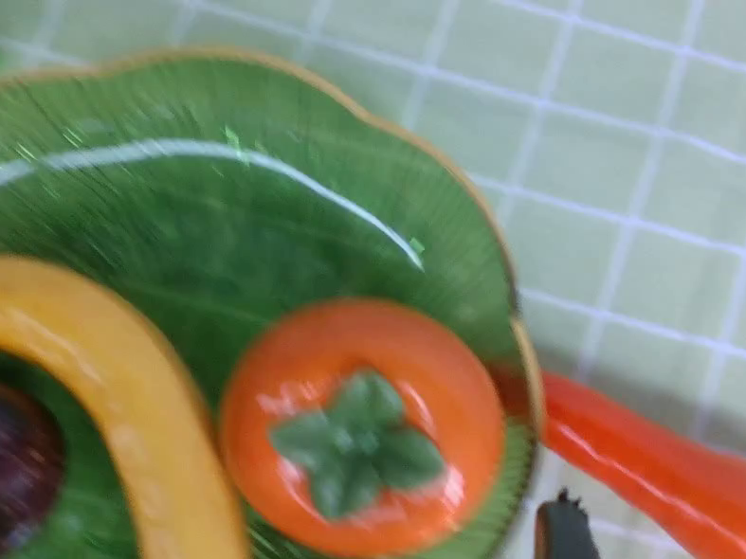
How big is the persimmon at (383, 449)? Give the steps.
Real size ≈ 7.8 cm
Edge pixels: (266, 333), (460, 526)
Apparent size = √((460 - 266)² + (526 - 333)²) = 274 px
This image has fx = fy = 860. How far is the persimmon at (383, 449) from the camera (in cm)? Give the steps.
Depth = focal length · real size / apparent size = 860 · 7.8 / 274 = 24.5 cm
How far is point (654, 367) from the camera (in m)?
0.318
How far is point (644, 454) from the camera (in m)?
0.276
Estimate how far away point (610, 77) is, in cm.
33.9
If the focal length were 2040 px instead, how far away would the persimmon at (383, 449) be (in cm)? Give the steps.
Depth = focal length · real size / apparent size = 2040 · 7.8 / 274 = 58.1 cm
